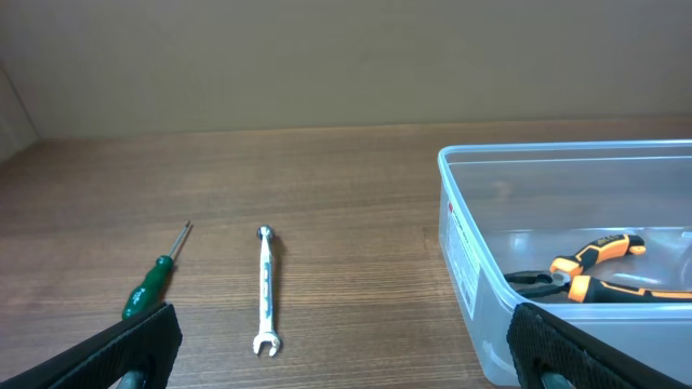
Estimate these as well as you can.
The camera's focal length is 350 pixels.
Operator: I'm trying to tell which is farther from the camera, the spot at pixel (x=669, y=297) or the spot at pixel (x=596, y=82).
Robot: the spot at pixel (x=596, y=82)
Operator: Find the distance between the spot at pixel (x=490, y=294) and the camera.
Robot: about 20.6 centimetres
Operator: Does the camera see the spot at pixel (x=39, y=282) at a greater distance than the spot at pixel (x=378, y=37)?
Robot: no
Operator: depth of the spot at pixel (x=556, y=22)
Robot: about 53.9 centimetres
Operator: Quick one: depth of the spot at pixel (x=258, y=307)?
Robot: about 30.0 centimetres
